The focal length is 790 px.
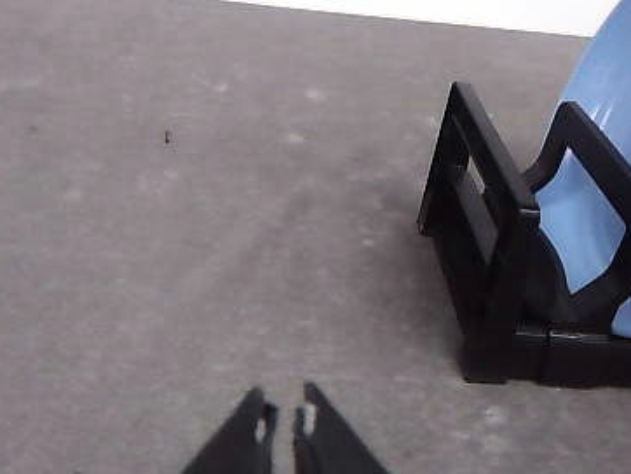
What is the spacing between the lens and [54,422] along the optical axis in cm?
27.3

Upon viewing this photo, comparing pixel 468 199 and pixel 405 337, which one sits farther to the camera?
pixel 468 199

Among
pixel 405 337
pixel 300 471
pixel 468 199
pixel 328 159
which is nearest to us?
pixel 300 471

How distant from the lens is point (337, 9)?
0.720 m

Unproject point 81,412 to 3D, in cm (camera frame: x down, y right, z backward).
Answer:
(6.2, -8.3, -27.8)

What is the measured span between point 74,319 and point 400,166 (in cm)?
23.0

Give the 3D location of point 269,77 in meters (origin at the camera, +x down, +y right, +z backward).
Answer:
(-0.116, -0.034, -0.572)

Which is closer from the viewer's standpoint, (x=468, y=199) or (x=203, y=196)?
(x=468, y=199)

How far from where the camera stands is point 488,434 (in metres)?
0.298

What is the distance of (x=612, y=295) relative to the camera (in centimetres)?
31.5

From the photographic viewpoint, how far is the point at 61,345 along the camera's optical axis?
0.306 meters

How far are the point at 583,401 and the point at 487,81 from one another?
354 mm

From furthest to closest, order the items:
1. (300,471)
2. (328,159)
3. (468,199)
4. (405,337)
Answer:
(328,159), (468,199), (405,337), (300,471)

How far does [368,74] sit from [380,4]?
0.150m

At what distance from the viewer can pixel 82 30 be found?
605mm

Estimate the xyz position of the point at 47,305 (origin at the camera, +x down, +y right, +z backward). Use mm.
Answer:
(29, -111, -325)

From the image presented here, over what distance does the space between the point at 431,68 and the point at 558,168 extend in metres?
0.254

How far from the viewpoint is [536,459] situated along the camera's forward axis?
0.953 feet

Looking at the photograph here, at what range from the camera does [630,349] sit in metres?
0.318

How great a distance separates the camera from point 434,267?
38.8 centimetres

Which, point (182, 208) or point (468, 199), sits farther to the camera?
point (182, 208)

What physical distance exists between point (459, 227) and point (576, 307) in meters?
0.069

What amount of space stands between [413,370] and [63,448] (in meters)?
0.138
